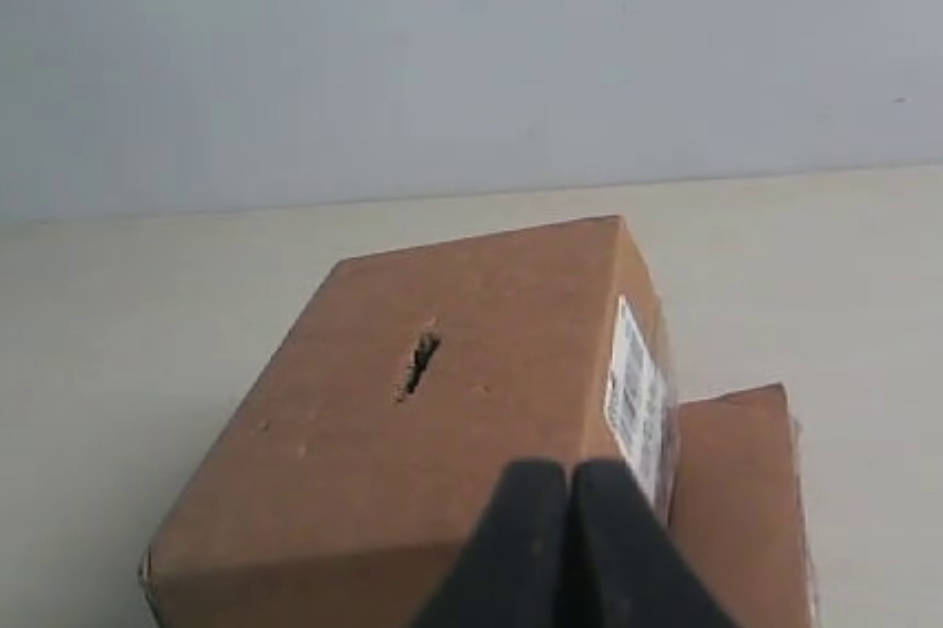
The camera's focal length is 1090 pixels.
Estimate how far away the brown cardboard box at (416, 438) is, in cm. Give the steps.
Actual size ~ 21.6 cm
Edge pixels: (149, 601), (653, 295)
Apparent size = sqrt((653 - 149)**2 + (601 - 295)**2) = 590 px
Depth = focal length * actual size / apparent size = 1090 * 21.6 / 590 = 39.9 cm
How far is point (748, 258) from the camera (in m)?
0.619
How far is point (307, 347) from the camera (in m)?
0.417
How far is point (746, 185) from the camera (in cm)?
70.9
